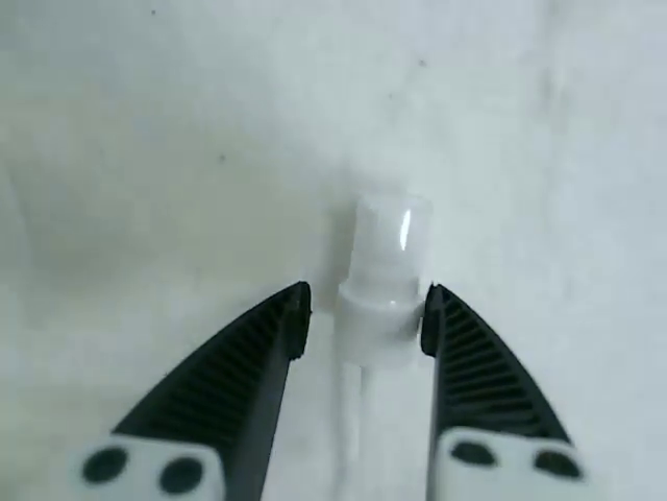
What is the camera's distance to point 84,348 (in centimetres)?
14.9

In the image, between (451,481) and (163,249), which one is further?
(163,249)

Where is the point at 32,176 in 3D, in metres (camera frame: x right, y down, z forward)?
(-0.086, -0.021, 0.131)

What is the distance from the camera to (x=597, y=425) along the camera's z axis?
17.0 cm

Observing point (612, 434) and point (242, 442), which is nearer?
point (242, 442)

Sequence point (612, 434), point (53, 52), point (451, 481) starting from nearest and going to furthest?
point (451, 481) < point (53, 52) < point (612, 434)

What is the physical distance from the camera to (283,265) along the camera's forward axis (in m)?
0.14

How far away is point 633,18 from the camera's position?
129 millimetres

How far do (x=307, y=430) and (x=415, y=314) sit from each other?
67 millimetres

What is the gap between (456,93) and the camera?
0.13 metres

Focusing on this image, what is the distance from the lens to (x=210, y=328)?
0.494 ft

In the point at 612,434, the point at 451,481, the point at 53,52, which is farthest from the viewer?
the point at 612,434

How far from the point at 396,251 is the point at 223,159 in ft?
0.18

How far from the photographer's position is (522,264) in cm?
14.7

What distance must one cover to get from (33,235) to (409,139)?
0.366ft

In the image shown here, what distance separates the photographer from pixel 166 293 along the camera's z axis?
14.6cm

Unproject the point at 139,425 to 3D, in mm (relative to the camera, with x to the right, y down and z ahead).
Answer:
(-36, 31, 84)

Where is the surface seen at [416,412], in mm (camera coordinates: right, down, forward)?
(26, 57, 165)

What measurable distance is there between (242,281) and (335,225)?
0.03 metres

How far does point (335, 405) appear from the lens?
16.3cm

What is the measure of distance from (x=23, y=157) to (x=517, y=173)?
13.9cm

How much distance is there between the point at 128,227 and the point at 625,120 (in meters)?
0.15

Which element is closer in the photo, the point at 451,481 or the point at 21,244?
the point at 451,481
